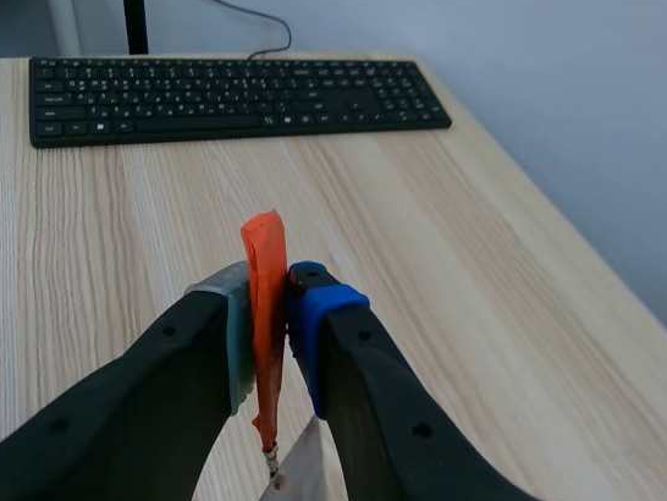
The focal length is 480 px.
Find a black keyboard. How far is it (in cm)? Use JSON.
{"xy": [89, 102], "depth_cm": 42.3}
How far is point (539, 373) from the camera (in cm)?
35.3
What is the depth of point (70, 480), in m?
0.056
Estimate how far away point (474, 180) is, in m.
0.486
